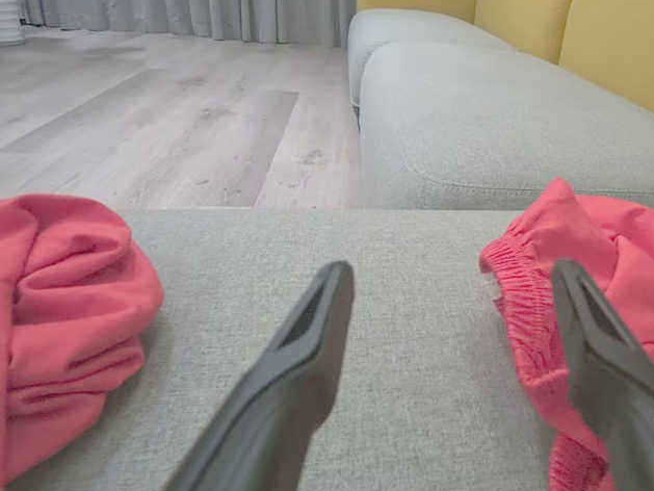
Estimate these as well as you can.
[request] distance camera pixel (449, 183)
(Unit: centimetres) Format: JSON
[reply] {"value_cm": 58.3}
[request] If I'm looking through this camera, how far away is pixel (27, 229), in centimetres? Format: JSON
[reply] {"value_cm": 25.4}
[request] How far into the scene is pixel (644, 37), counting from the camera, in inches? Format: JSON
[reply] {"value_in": 39.5}
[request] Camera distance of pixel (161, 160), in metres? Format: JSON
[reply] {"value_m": 1.529}
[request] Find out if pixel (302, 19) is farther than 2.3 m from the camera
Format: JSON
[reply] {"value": true}
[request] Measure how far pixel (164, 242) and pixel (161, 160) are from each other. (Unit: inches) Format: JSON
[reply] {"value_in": 48.8}
